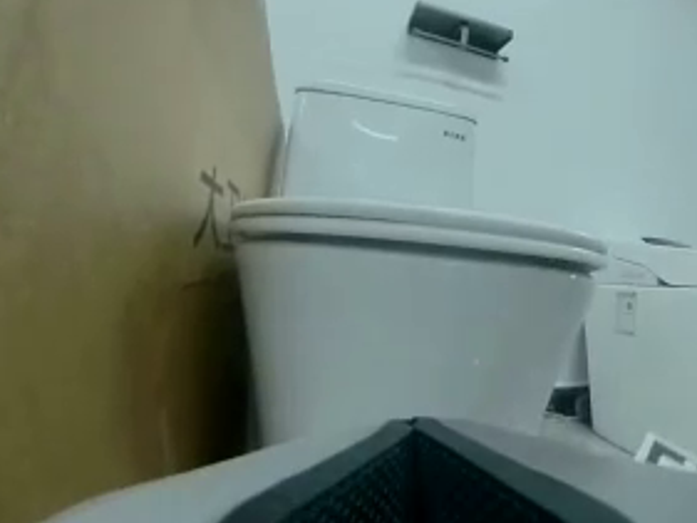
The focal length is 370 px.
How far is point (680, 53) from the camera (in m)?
1.34
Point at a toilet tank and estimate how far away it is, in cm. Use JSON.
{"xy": [353, 145], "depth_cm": 67.6}
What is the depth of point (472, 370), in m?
0.24
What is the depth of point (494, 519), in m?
0.07
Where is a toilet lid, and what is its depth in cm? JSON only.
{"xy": [259, 219], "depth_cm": 24.4}
